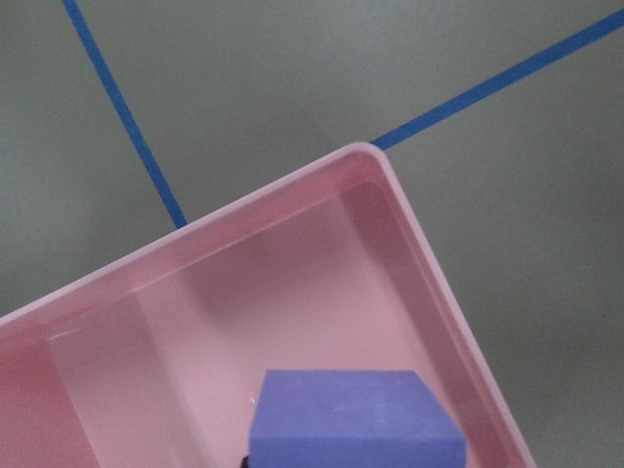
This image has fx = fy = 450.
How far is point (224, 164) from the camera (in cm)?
31.5
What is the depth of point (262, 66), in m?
0.31
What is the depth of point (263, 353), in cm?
31.2
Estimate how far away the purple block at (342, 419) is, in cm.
11.3
